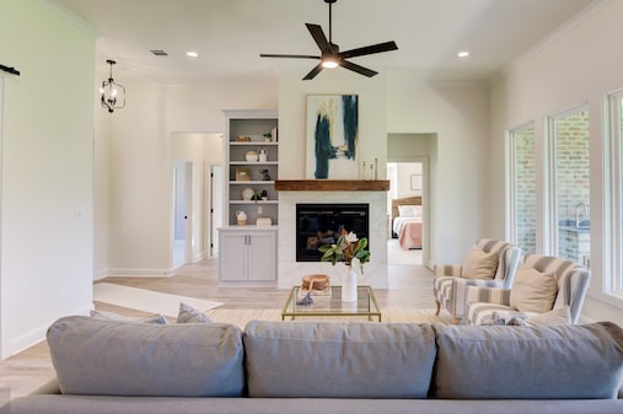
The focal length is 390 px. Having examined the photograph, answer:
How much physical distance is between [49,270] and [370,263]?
3730 millimetres

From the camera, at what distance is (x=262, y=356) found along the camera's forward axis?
1336 millimetres

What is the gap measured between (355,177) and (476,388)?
4.37 metres

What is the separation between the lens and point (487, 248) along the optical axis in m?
3.96

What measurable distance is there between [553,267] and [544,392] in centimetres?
191

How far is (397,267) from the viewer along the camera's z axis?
23.4 feet

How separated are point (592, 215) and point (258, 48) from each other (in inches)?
164

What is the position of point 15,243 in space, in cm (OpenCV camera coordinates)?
(-249, 30, 350)

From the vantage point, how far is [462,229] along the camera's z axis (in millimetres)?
6323

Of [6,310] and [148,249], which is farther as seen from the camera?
[148,249]

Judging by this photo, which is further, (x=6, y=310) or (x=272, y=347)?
(x=6, y=310)

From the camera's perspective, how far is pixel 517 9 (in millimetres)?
3625

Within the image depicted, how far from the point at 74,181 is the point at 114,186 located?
2538 millimetres

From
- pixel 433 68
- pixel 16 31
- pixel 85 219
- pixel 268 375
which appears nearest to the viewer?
pixel 268 375

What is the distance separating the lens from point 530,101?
4905 millimetres

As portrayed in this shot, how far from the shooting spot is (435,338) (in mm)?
1335

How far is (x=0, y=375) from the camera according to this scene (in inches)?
124

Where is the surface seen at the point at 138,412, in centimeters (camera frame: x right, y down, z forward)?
(-52, 61, 125)

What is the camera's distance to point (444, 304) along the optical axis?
3.73 m

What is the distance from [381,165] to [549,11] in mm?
2695

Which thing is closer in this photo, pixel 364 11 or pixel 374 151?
pixel 364 11

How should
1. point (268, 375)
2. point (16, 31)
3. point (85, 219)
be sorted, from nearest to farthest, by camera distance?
point (268, 375)
point (16, 31)
point (85, 219)

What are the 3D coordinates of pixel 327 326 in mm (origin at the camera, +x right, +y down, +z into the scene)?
(60, 419, 1414)
